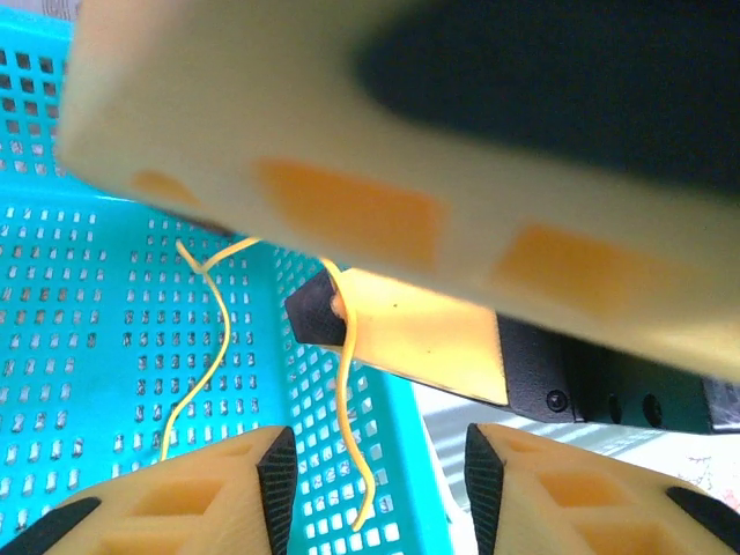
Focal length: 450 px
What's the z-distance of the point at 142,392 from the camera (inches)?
10.1 inches.

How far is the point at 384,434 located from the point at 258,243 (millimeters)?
198 millimeters.

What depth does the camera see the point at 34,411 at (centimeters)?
23.0 centimeters.

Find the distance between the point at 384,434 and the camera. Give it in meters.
0.194 meters.

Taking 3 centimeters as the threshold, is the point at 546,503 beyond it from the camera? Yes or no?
Yes.

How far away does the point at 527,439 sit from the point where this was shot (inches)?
3.1 inches.

